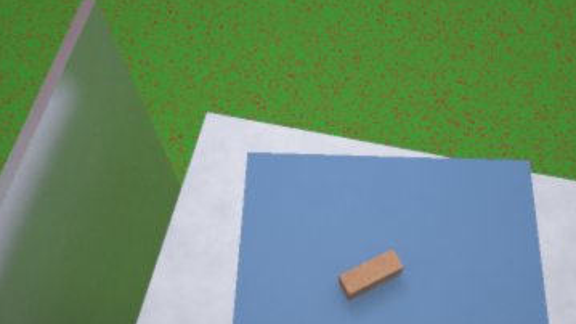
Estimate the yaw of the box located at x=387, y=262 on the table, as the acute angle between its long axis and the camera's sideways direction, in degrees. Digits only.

26

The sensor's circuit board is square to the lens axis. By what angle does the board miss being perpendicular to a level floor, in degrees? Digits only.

61

